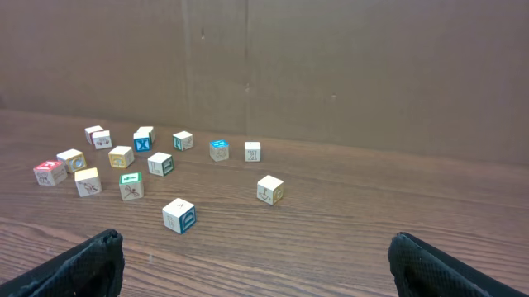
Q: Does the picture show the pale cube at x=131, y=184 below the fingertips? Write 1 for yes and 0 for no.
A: 0.
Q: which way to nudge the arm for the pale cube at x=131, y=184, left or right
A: Pretty sure it's left.
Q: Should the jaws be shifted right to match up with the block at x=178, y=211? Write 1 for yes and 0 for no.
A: 0
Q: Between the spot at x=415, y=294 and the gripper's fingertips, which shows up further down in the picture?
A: The spot at x=415, y=294 is further down in the picture.
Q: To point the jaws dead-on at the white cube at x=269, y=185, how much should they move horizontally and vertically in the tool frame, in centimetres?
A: Shift 0.9 cm to the right and 14.9 cm down.
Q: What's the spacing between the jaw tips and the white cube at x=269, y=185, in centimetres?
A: Close to 31.2 cm.
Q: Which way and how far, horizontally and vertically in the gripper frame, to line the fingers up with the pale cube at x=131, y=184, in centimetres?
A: To line the gripper up with the pale cube at x=131, y=184 in its own frame, it should move 19.9 cm to the left and 14.6 cm down.
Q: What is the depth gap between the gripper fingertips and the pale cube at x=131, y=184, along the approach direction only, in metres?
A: I'd say 0.269 m.
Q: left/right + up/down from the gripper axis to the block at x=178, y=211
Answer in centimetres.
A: The sideways and vertical offset from the gripper's axis to the block at x=178, y=211 is 10.8 cm to the left and 14.7 cm down.
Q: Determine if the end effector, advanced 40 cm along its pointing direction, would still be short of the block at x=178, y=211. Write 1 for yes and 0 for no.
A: 0
